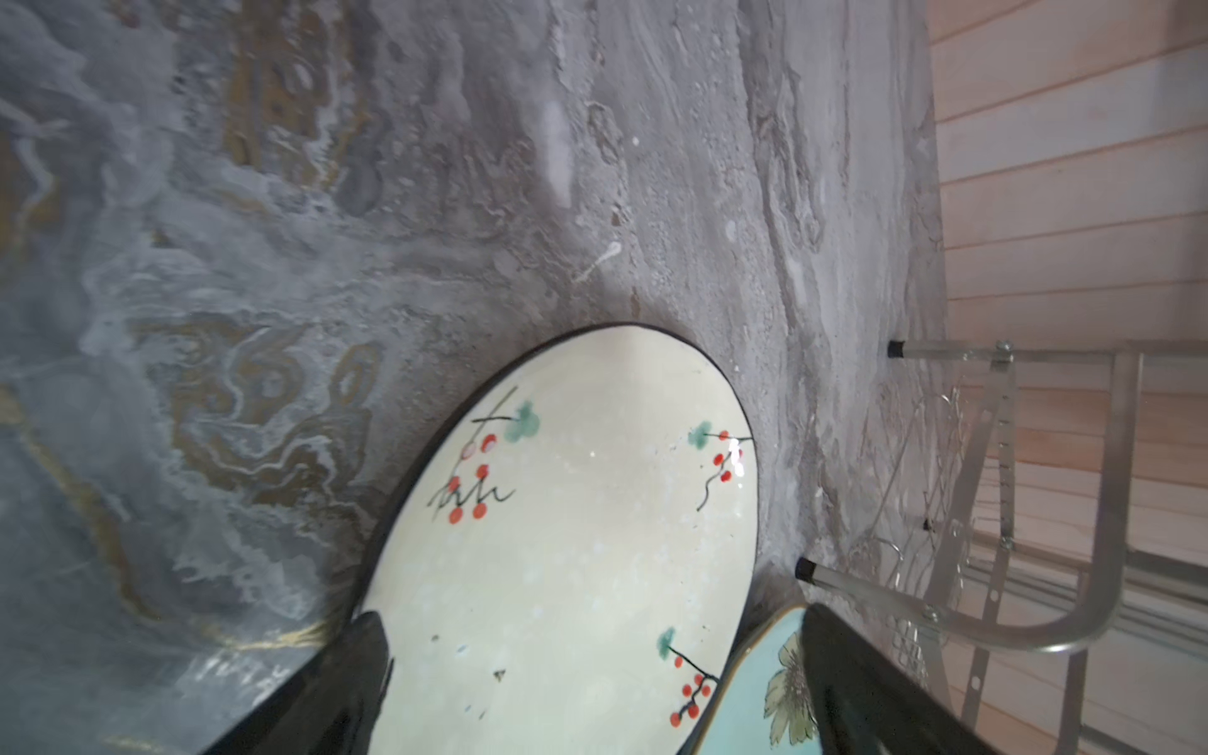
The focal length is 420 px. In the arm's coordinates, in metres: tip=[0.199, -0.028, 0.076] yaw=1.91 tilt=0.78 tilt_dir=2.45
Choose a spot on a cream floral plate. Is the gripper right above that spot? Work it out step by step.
Cream floral plate: at (574, 536)
Going straight down, the gripper lands at: (483, 537)
Offset right in the image ≈ 0.039 m
Offset up in the image ≈ -0.012 m
Image right, in the arm's axes = (cos(yaw), sin(yaw)) = (cos(1.91), sin(1.91)) = (-0.333, 0.943)
Image up, in the arm's axes = (-sin(yaw), cos(yaw)) = (-0.943, -0.333)
Move = offset right * image right + offset up * image up = 0.039 * (-0.333, 0.943) + (-0.012) * (-0.943, -0.333) = (-0.002, 0.041) m
New position = tip + move = (0.199, -0.028) + (-0.002, 0.041) = (0.197, 0.013) m
Distance to move = sqrt((-0.002)^2 + 0.041^2) = 0.041 m
Lined up (within 0.02 m)? 0.041 >= 0.02, so no
